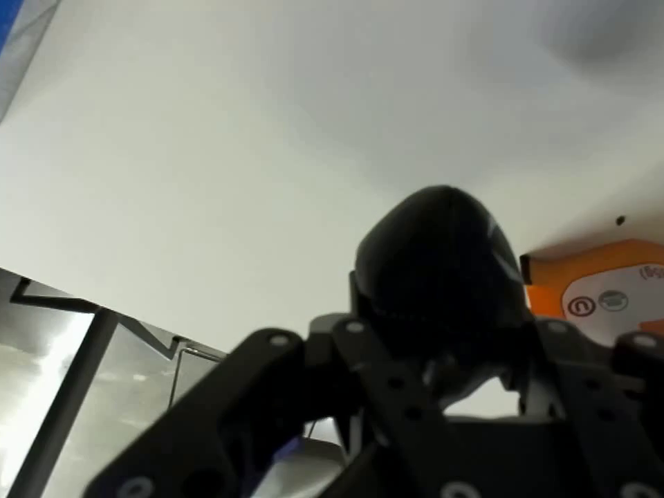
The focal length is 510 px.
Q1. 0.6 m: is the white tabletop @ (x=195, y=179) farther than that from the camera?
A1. No.

